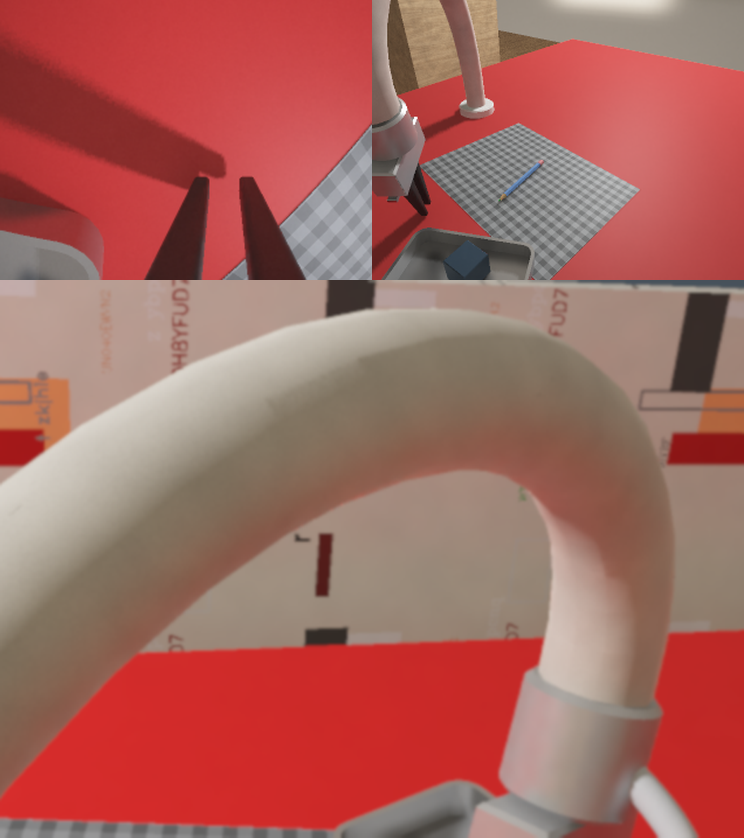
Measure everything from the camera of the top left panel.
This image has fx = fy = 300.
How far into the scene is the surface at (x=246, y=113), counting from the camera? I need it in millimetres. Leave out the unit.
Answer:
133
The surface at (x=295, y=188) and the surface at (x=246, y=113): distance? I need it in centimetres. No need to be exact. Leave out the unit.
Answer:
5
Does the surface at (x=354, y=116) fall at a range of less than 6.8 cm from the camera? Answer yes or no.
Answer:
No.
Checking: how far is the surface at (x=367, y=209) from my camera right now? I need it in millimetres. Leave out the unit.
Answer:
159
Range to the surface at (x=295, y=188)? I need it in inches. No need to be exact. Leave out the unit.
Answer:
6
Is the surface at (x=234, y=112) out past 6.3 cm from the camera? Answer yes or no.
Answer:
Yes.
